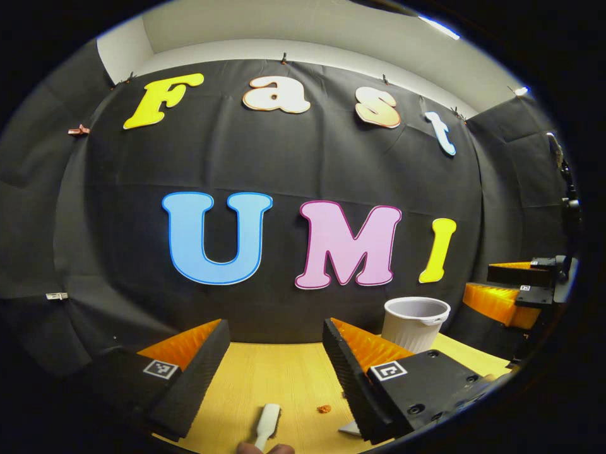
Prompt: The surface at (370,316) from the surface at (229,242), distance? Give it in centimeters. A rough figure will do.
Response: Roughly 55 centimeters in a straight line.

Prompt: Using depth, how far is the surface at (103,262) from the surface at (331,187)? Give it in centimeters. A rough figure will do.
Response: Somewhere around 78 centimeters.

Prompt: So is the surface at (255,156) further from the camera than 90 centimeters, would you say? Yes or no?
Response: no

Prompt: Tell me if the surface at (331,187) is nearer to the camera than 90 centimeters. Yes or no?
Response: yes

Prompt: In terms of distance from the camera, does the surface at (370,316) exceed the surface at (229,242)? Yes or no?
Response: yes

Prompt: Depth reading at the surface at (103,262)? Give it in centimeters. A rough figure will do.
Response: 40 centimeters.

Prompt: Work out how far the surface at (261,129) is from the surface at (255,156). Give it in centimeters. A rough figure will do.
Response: About 10 centimeters apart.

